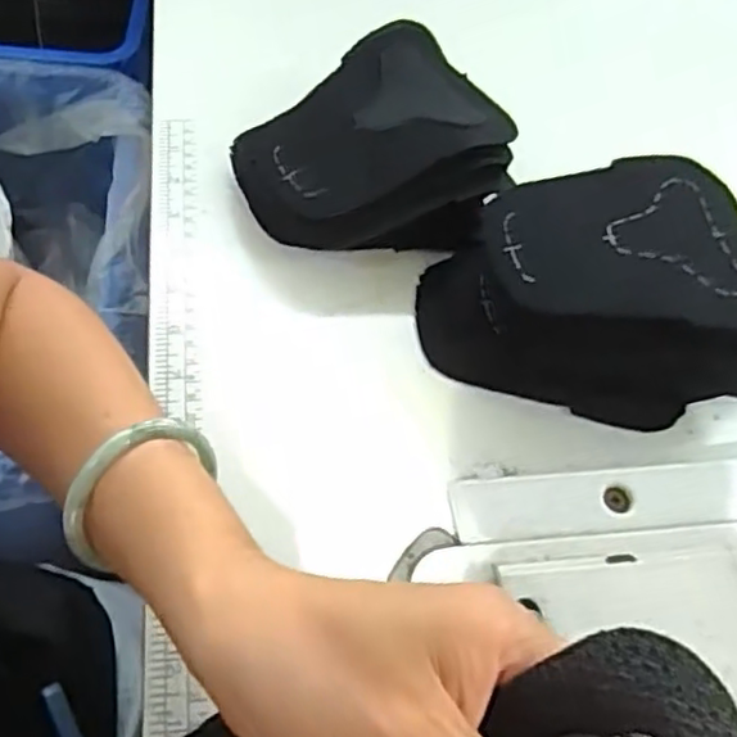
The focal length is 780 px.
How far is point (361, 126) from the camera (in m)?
0.409
